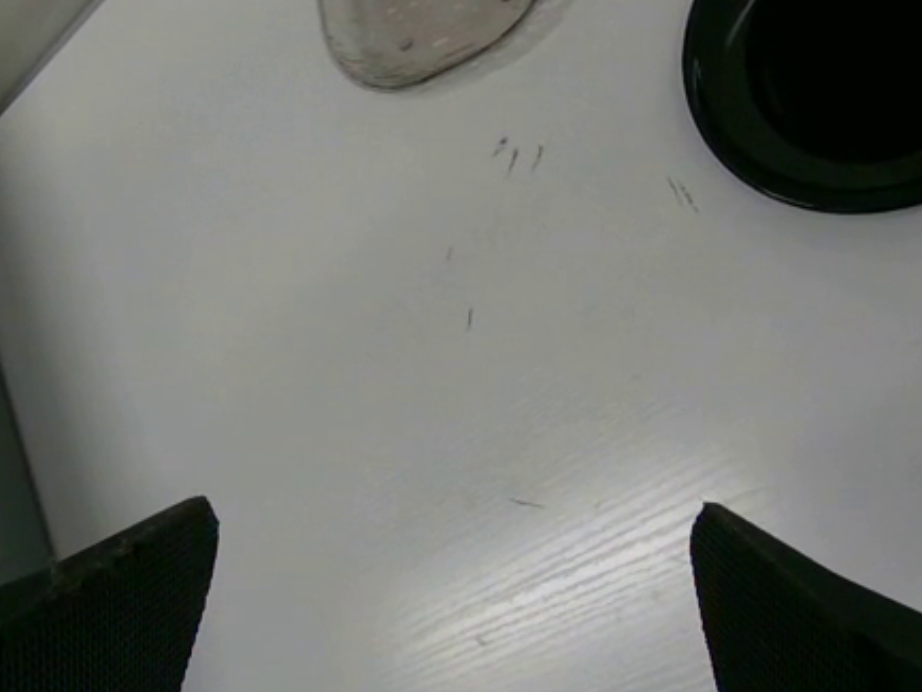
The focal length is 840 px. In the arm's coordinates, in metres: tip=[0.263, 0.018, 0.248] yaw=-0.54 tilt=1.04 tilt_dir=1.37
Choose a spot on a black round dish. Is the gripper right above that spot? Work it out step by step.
Black round dish: pixel (878, 56)
Spot straight below the gripper: (747, 497)
Offset right in the picture ≈ 0.056 m
Offset up in the picture ≈ 0.176 m
Picture right, in the arm's axes = (cos(yaw), sin(yaw)) = (cos(-0.54), sin(-0.54)) = (0.858, -0.514)
Picture up, in the arm's axes = (-sin(yaw), cos(yaw)) = (0.514, 0.858)
Move = offset right × picture right + offset up × picture up = 0.056 × (0.858, -0.514) + 0.176 × (0.514, 0.858) = (0.139, 0.122) m
New position = tip + move = (0.263, 0.018) + (0.139, 0.122) = (0.402, 0.140) m
Distance to move = √(0.139² + 0.122²) = 0.185 m
Lined up (within 0.02 m)? 0.185 ≥ 0.02, so no
